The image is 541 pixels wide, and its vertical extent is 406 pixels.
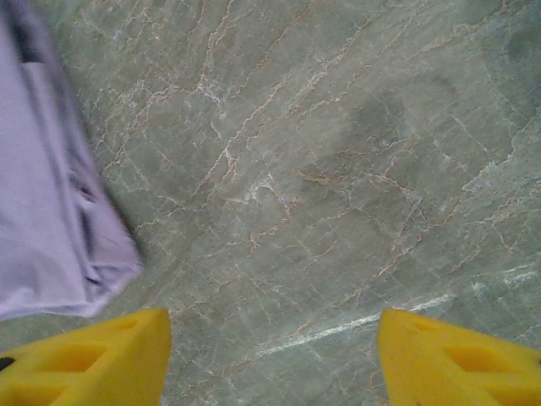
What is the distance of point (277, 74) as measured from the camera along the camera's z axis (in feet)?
0.632

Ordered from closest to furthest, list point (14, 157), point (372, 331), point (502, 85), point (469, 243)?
1. point (502, 85)
2. point (469, 243)
3. point (372, 331)
4. point (14, 157)

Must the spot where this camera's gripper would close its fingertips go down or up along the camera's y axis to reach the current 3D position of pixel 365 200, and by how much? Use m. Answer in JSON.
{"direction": "up", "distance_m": 0.035}

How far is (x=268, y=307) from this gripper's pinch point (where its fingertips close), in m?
0.140

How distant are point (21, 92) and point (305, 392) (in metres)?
0.288

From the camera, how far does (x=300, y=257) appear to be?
0.700ft

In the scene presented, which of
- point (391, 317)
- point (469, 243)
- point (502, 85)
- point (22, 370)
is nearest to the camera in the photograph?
point (22, 370)

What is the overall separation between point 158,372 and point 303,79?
6.34 inches

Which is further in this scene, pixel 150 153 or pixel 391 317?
pixel 150 153

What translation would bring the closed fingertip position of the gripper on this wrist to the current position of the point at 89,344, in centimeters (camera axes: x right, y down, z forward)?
(-4.0, -0.4, -2.3)

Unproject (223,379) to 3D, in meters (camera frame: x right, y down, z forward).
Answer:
(-0.039, 0.138, 0.253)

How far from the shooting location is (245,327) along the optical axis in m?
0.237

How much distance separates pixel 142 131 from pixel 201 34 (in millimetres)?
76

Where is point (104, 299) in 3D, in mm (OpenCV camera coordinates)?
(-134, 78, 258)

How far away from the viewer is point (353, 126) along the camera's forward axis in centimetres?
18.7

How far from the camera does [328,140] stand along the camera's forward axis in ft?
0.632

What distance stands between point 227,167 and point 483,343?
170 mm

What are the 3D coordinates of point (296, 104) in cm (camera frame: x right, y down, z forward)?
(1.3, -5.6, 19.3)

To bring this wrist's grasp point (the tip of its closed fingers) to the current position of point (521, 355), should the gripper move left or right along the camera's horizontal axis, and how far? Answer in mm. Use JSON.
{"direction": "right", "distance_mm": 49}

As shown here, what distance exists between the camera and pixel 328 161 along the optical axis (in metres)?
0.195

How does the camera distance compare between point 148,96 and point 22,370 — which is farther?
point 148,96

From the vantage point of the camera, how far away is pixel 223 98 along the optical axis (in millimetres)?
205

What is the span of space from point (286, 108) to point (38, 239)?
8.36 inches

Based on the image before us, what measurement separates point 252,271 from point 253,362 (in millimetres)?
72

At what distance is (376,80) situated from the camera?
17.9cm

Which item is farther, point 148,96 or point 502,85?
point 148,96

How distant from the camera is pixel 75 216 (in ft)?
0.785
